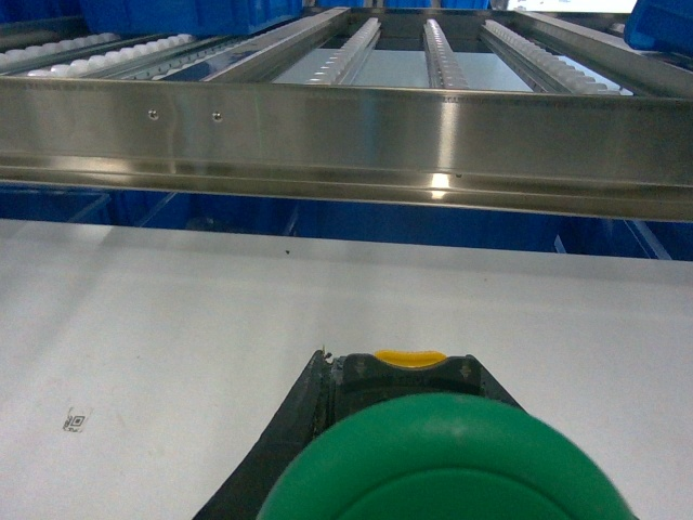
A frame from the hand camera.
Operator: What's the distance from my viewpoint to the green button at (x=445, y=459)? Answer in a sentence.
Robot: From the viewpoint of this photo, the green button at (x=445, y=459) is 67 millimeters away.
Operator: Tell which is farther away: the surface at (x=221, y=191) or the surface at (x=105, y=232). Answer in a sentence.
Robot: From the camera's viewpoint, the farther of the surface at (x=221, y=191) and the surface at (x=105, y=232) is the surface at (x=105, y=232).
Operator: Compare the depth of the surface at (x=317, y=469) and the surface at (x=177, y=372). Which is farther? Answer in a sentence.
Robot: Out of the surface at (x=317, y=469) and the surface at (x=177, y=372), the one further from the camera is the surface at (x=177, y=372).
